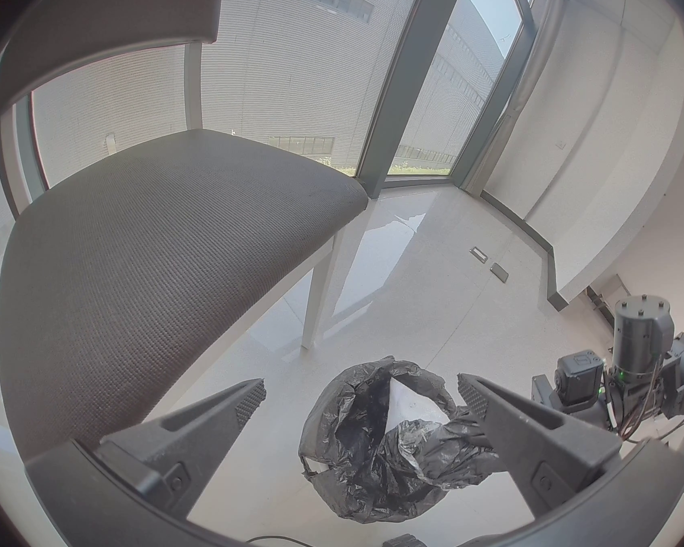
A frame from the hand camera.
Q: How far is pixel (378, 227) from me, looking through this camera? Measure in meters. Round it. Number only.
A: 1.02
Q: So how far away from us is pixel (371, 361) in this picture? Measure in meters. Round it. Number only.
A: 0.55
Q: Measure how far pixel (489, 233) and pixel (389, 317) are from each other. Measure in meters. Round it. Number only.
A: 1.36
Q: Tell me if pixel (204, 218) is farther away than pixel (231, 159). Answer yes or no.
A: no
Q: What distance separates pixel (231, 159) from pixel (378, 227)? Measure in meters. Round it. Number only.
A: 0.88
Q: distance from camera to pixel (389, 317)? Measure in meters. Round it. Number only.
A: 0.67
